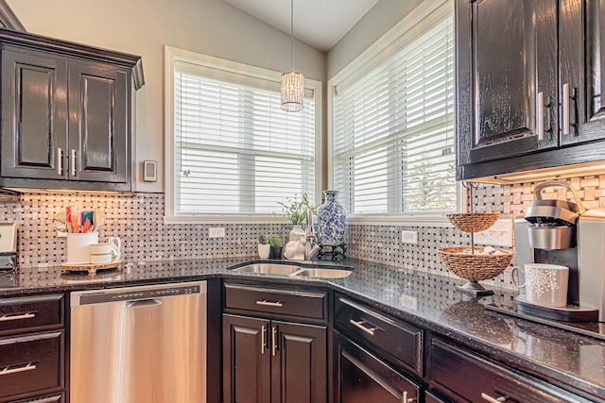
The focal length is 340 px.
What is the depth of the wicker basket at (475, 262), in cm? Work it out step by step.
Opposite edges: (438, 254), (513, 254)
Physical span ≈ 30.4 cm
Apparent span = 513 - 438 = 75 px
Distance = focal length · physical span / apparent span = 340 · 30.4 / 75 = 137.8 cm
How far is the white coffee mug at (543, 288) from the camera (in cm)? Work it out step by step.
Opposite edges: (511, 280), (568, 280)
Physical span ≈ 18.0 cm
Apparent span = 568 - 511 = 57 px
Distance = focal length · physical span / apparent span = 340 · 18.0 / 57 = 107.4 cm
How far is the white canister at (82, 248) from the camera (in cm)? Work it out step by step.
Opposite edges: (66, 242), (98, 242)
Physical span ≈ 18.8 cm
Apparent span = 98 - 66 = 32 px
Distance = focal length · physical span / apparent span = 340 · 18.8 / 32 = 199.8 cm
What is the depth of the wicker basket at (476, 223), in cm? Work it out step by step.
Opposite edges: (447, 217), (499, 215)
Physical span ≈ 22.1 cm
Apparent span = √((499 - 447)² + (217 - 215)²) = 52 px
Distance = focal length · physical span / apparent span = 340 · 22.1 / 52 = 144.5 cm
